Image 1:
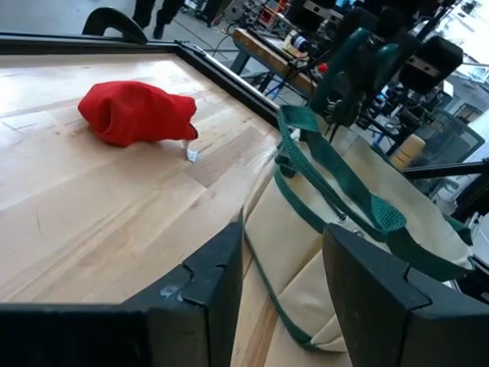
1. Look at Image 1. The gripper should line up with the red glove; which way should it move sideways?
Left.
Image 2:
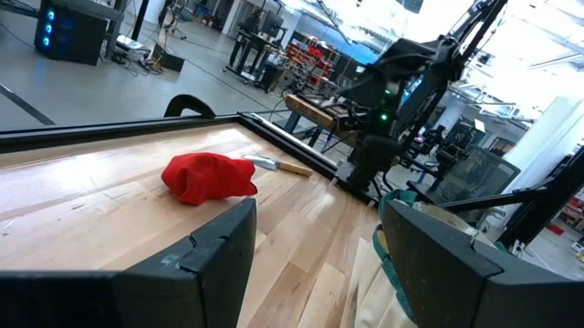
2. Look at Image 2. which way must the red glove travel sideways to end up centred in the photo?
Right.
